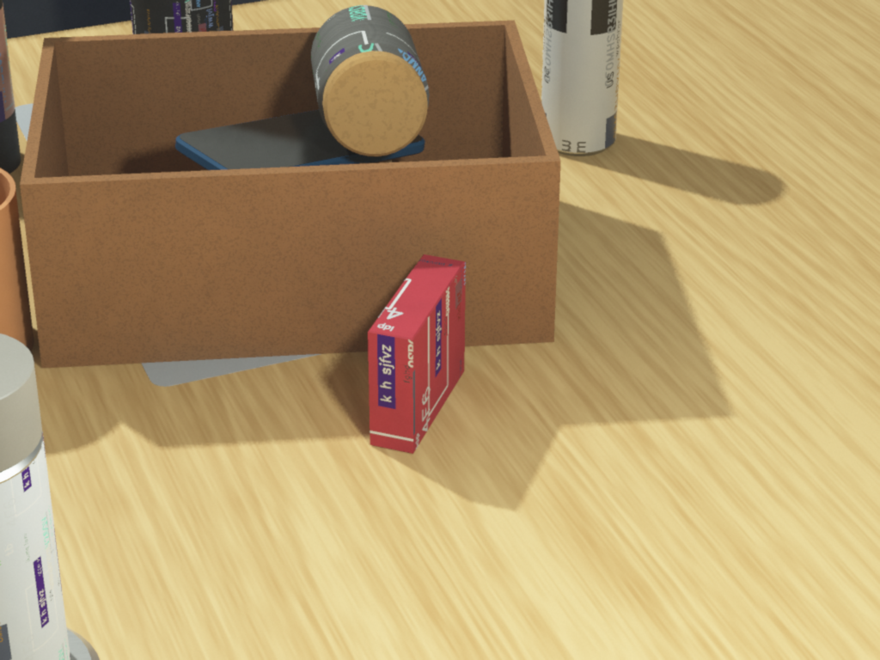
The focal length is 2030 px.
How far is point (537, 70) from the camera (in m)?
1.531
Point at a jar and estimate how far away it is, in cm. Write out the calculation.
Pixel: (369, 81)
Edge pixels: (317, 97), (420, 63)
Size in the image = √((420 - 317)² + (97 - 63)²) = 108 px
Actual size ≈ 6.3 cm
Distance = focal length × actual size / size in the image = 2030 × 6.3 / 108 = 118.4 cm
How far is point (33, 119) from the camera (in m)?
1.185
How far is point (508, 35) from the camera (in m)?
1.289
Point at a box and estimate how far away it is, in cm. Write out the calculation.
Pixel: (417, 353)
Edge pixels: (415, 449), (417, 263)
Size in the image = √((417 - 415)² + (449 - 263)²) = 186 px
Actual size ≈ 10.5 cm
Distance = focal length × actual size / size in the image = 2030 × 10.5 / 186 = 114.6 cm
